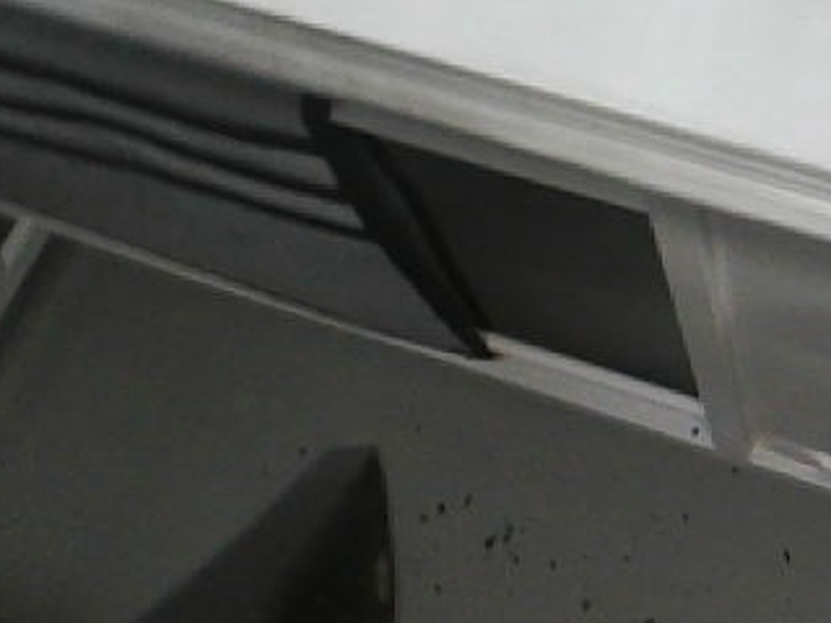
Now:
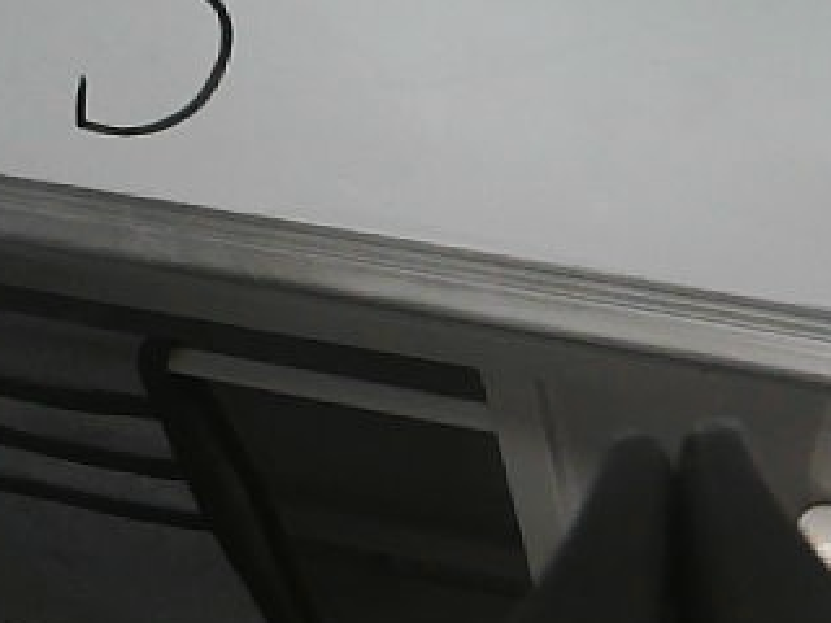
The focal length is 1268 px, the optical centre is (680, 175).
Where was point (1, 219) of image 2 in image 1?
[164, 26]
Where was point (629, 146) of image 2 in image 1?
[820, 35]
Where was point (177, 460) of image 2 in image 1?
[342, 190]
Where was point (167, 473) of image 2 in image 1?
[333, 197]
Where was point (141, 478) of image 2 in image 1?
[309, 197]
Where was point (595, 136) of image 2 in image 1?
[783, 20]
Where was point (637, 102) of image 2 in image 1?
out of view
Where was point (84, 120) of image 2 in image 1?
out of view
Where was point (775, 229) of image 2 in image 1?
out of view
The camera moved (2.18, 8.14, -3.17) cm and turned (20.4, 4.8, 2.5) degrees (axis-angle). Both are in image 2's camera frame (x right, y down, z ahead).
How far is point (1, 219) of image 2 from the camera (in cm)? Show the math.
Same point in image 1: (164, 26)
Lens distortion: small
With the camera's turn undone = (164, 26) rotated by (-20.4, -4.8, -2.5) degrees = (23, 515)
Disparity in y = 515 - 219 = 296 px
Pixels from centre = 515 - 175 = 340 px
Depth = (focal length * move down - pixels from centre * move ahead) / disparity = (1268 * 8.14 - 340 * (-3.17)) / 296 = (10321.52 - (-1077.8)) / 296 = 11399.32 / 296 = 38.5 cm
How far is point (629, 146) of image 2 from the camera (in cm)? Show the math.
Same point in image 1: (820, 35)
Lens distortion: small
With the camera's turn undone = (820, 35) rotated by (-20.4, -4.8, -2.5) degrees = (718, 489)
Disparity in y = 489 - 146 = 343 px
Pixels from centre = 489 - 175 = 314 px
Depth = (focal length * move down - pixels from centre * move ahead) / disparity = (1268 * 8.14 - 314 * (-3.17)) / 343 = (10321.52 - (-995.38)) / 343 = 11316.9 / 343 = 33.0 cm
